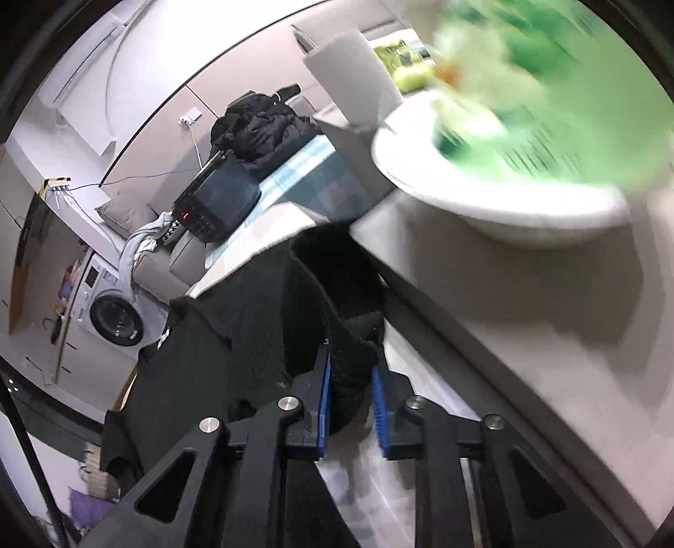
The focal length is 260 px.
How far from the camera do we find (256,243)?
15.02 inches

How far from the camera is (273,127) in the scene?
1032mm

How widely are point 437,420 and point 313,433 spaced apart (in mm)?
39

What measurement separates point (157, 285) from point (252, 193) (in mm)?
1103

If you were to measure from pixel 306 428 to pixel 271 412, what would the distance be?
13 mm

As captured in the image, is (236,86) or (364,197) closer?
(364,197)

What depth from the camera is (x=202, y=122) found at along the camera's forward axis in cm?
181.6

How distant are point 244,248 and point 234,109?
1.997m

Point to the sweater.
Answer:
[236,345]

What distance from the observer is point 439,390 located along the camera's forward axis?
131 mm

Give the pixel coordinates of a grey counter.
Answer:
(505,295)

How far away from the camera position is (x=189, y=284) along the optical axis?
1.537 m

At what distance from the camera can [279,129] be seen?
1053 millimetres

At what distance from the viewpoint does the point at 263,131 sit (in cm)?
100.6

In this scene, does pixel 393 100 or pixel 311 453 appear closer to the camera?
pixel 311 453

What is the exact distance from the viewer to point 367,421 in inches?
5.64

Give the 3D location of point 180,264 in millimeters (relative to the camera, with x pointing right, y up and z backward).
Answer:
(-1094, 177, -1441)

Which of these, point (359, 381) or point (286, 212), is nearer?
point (359, 381)

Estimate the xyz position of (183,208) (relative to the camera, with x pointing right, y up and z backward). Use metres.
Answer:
(-0.560, 0.282, -0.728)
